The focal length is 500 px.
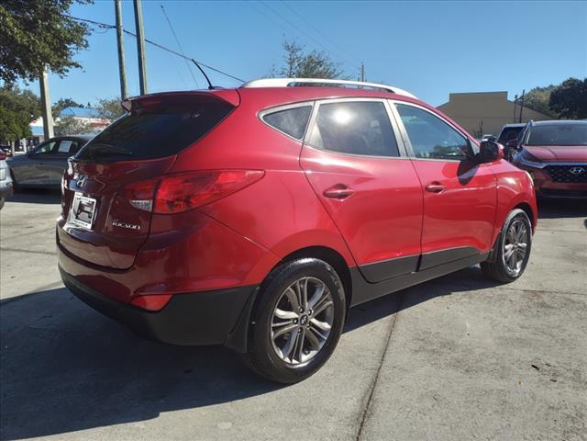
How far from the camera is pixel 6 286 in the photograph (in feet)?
16.4

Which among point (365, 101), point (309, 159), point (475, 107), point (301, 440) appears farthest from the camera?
point (475, 107)

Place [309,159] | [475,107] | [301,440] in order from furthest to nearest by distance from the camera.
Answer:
[475,107] → [309,159] → [301,440]

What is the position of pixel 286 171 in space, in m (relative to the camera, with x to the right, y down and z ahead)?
(-0.04, -0.28, 2.82)

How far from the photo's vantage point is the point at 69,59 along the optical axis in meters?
16.0

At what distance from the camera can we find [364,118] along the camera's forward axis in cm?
344

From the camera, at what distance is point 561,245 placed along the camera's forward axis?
21.1ft

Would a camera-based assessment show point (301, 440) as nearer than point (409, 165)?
Yes

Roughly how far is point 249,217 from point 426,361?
1593mm

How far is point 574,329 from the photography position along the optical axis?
12.3 ft

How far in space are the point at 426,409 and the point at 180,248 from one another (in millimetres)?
1595

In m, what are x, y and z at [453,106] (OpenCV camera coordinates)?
(24.00, -17.12, 74.81)

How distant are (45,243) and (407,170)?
212 inches

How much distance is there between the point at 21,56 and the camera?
46.8 ft

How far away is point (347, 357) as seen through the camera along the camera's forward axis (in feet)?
11.0

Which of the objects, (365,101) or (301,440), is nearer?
(301,440)

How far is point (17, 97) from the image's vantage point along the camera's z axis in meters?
69.4

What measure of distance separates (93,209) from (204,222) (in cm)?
80

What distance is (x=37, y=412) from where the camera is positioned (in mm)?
2867

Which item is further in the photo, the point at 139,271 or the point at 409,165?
the point at 409,165

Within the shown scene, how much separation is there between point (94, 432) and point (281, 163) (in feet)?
5.76

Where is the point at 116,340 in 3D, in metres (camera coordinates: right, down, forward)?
(-1.33, 0.90, 3.75)

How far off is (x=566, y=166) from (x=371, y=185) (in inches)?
262
